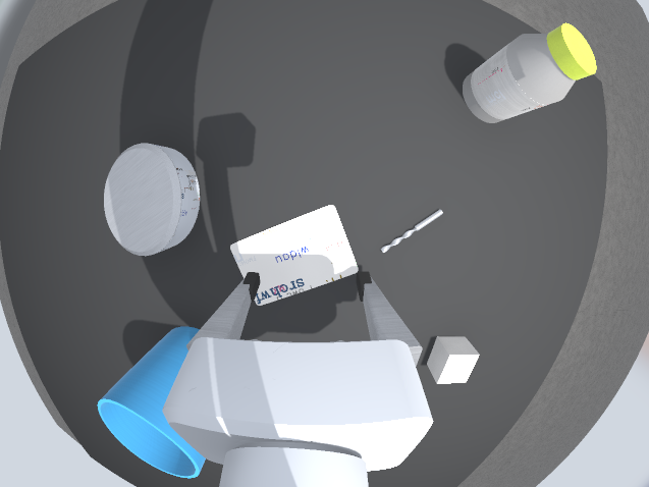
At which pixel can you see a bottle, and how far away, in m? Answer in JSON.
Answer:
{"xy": [528, 73], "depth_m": 0.085}

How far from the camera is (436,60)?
0.497 ft

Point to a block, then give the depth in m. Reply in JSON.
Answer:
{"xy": [451, 360], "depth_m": 0.169}

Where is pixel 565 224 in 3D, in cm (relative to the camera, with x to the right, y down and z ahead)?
(24.3, -1.9, 17.3)

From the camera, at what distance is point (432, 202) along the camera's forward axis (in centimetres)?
17.6

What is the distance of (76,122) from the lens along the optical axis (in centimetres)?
16.5

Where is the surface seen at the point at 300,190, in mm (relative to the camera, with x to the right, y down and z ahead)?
(-17, -38, 177)

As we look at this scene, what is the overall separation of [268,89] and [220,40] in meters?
0.072

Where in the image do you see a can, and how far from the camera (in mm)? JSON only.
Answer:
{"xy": [151, 199], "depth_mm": 146}

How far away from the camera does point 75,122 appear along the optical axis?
0.541ft

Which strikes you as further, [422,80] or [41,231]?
[41,231]

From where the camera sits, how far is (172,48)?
0.152m

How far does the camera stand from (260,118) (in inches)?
6.57

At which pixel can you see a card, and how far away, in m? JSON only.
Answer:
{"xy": [296, 255], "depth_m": 0.186}

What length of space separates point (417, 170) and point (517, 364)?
0.802 ft

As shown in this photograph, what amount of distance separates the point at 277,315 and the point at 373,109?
175mm

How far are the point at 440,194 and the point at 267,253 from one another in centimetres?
13.8

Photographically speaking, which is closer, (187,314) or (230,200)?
(230,200)

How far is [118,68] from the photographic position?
0.505ft

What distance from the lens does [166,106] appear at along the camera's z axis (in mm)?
165

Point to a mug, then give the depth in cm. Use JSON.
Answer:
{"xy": [148, 403], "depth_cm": 10.9}
